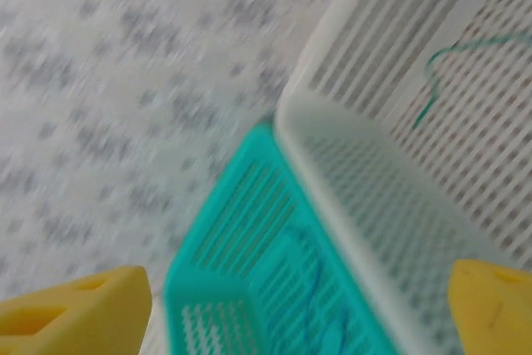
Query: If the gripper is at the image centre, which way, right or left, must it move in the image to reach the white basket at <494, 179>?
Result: right
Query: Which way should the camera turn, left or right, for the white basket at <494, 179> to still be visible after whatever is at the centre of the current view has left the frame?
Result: right
